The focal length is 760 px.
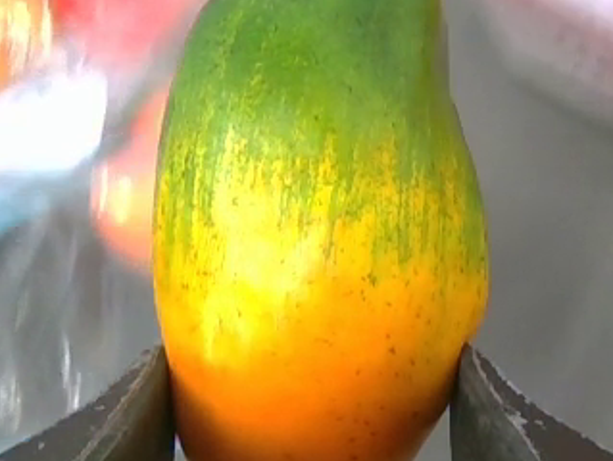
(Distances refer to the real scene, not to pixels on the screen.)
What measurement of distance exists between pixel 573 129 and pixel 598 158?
0.018m

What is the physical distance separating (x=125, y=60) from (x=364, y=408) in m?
0.264

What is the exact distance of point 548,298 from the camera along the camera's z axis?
27.6 cm

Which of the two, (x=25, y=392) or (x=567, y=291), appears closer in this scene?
(x=567, y=291)

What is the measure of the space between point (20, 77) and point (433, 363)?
30.3cm

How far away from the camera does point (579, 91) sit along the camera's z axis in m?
0.305

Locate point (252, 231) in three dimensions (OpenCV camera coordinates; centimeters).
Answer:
(-0.8, 0.0, 11.9)

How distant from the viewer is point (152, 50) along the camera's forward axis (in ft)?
1.150

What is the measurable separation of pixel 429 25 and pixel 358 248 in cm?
5.0

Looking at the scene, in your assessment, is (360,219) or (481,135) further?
(481,135)

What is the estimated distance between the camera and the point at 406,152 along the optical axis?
125mm

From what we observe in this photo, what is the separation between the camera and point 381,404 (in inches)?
4.83

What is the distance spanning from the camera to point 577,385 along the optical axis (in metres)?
0.256

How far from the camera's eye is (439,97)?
13.8cm

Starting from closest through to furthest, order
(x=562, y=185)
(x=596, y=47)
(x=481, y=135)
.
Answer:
1. (x=596, y=47)
2. (x=562, y=185)
3. (x=481, y=135)

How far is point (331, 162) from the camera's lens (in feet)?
0.396

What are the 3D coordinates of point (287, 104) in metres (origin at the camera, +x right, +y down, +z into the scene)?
(-0.003, -0.020, 0.123)

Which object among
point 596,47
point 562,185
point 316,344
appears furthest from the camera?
point 562,185

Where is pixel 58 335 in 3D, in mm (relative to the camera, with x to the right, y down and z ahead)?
(-107, 45, 328)

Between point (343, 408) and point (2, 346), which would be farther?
point (2, 346)

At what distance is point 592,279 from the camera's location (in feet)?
0.901

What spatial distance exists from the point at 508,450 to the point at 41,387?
26.2 cm

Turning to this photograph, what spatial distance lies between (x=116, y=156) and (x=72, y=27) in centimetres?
13.1
